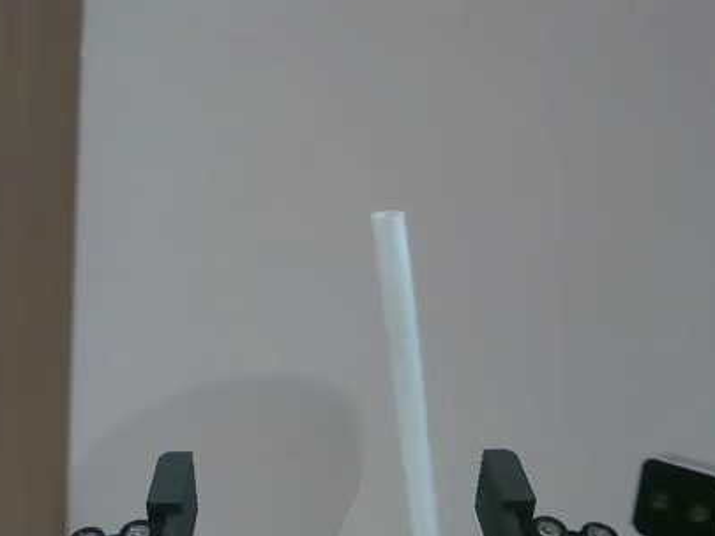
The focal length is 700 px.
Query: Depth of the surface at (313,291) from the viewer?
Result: 744mm.
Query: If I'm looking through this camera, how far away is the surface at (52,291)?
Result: 728mm.
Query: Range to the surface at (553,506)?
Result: 705mm.
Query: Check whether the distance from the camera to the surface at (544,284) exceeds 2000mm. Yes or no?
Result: No.
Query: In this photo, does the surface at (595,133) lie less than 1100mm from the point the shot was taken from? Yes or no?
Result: Yes.
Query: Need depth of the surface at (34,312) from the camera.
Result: 695mm.
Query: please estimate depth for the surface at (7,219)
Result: 644mm.
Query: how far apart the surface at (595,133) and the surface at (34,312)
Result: 586mm.
